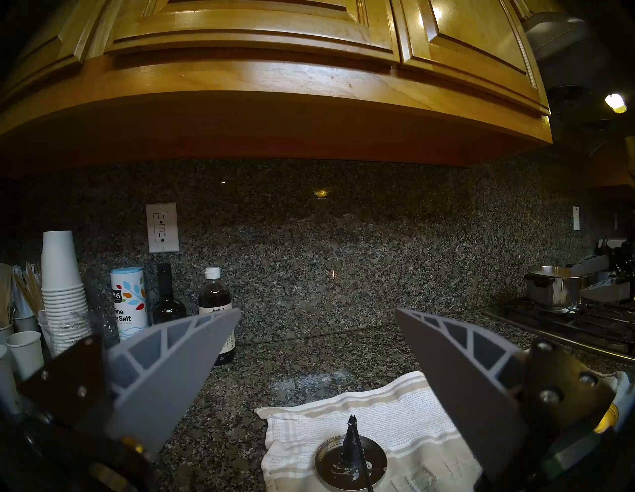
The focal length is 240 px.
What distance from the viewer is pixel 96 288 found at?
0.475 metres

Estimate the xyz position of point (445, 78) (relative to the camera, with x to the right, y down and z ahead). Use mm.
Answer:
(210, -272, 349)

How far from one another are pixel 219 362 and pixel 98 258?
0.364 m

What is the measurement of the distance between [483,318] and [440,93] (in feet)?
2.007

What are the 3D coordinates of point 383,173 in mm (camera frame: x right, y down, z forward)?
(180, -191, 633)

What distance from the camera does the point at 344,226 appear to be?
24.15 inches

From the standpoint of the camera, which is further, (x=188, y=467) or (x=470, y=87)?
(x=470, y=87)

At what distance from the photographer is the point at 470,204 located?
2.321ft

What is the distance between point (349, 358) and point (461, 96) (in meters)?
0.537

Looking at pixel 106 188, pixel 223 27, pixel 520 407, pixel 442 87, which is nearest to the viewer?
pixel 520 407

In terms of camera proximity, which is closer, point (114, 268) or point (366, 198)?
point (114, 268)

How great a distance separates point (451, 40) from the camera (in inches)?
12.93

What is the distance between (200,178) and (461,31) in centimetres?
59.1

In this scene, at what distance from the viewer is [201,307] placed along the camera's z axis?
460mm

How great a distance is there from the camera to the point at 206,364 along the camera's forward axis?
84mm

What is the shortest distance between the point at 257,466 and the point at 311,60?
20.34 inches

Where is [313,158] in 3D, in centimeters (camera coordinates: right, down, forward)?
(-0.8, -20.9, 57.9)

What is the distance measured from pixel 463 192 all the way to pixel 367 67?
54.2 cm

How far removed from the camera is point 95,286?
474 millimetres

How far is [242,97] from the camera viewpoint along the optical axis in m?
0.298

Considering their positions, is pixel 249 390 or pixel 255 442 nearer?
pixel 255 442

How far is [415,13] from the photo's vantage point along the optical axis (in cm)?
31.6

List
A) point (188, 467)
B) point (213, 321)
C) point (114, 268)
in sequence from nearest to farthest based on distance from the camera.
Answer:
point (213, 321) < point (188, 467) < point (114, 268)
